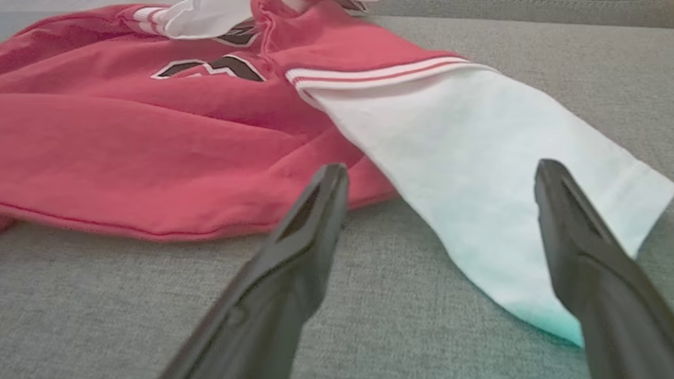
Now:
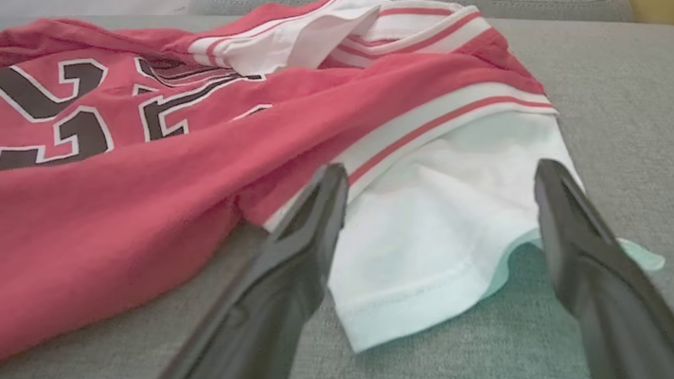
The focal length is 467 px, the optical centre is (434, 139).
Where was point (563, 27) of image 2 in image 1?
[604, 36]
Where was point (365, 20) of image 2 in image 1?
moved
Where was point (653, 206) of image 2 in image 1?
out of view
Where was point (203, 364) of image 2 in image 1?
on the gripper
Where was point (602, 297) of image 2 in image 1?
on the gripper
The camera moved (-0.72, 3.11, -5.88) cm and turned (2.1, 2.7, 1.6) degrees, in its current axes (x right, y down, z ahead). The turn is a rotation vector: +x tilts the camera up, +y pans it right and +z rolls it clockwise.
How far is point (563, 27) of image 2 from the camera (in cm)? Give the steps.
In image 1: (604, 36)
Lens distortion: small
Corrected for the turn = (604, 36) rotated by (-2.1, -2.7, -1.6) degrees = (576, 51)
Disparity in y = 51 - 27 = 24 px
Pixels from centre = 51 - 139 = -88 px
Depth = (focal length * move down - pixels from centre * move ahead) / disparity = (467 * 3.11 - (-88) * (-5.88)) / 24 = (1452.37 - 517.44) / 24 = 934.93 / 24 = 39.0 cm
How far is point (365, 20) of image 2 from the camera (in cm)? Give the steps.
In image 1: it moved, so can't triangulate
Depth: about 24.9 cm
